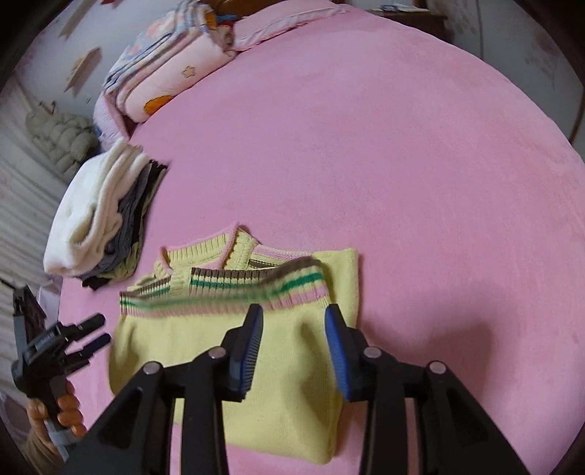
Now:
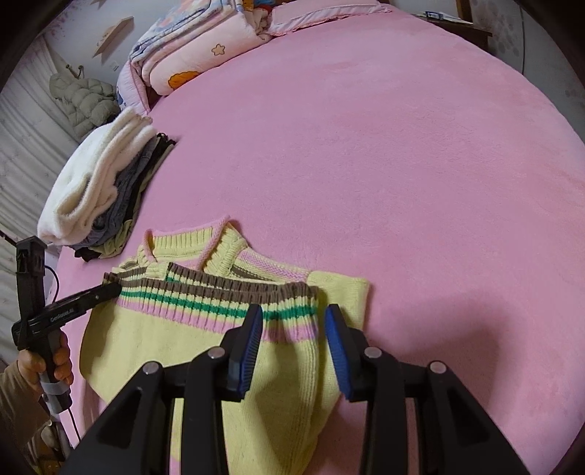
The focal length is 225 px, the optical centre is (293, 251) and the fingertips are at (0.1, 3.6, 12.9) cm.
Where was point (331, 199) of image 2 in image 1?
[320, 195]
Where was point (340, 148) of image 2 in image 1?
[322, 151]
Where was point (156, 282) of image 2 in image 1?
[182, 286]
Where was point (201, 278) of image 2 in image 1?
[224, 274]
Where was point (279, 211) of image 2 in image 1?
[279, 211]
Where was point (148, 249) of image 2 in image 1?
[164, 262]
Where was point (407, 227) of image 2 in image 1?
[383, 207]
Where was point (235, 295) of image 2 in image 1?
[255, 282]
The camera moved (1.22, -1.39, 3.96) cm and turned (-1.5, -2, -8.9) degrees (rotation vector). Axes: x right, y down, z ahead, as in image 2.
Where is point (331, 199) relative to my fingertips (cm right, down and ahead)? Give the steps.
Same point in image 1: (320, 195)
Lens distortion: small
Without the rotation = (320, 195) rotated by (1.5, 2, 8.9) degrees = (337, 194)
Parallax in x = 337 − 331 = 6 px, too small to triangulate
Depth ≈ 16.8 cm
Right of the camera = (x − centre x) × depth ÷ focal length = (331 − 293) × 16.8 ÷ 225 = 2.8 cm
Down from the camera = (y − centre y) × depth ÷ focal length = (199 − 251) × 16.8 ÷ 225 = -3.9 cm
From the fingertips = (right, down, depth) − fingertips = (2.8, -3.9, 16.8) − (0.1, 3.6, 12.9) = (2.7, -7.5, 3.9) cm
Would closing now pinch that exact spot? no
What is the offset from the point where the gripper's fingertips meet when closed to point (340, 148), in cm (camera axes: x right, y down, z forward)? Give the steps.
Same point in image 1: (322, 151)
Lens distortion: small
Without the rotation = (322, 151) rotated by (1.5, 2, 8.9) degrees = (346, 150)
Parallax in x = 346 − 340 = 6 px, too small to triangulate
Depth ≈ 19.0 cm
Right of the camera ≈ 4.4 cm
Down from the camera ≈ -9.6 cm
From the fingertips = (right, down, depth) − fingertips = (4.4, -9.6, 19.0) − (0.1, 3.6, 12.9) = (4.3, -13.2, 6.1) cm
Would closing now pinch that exact spot? no
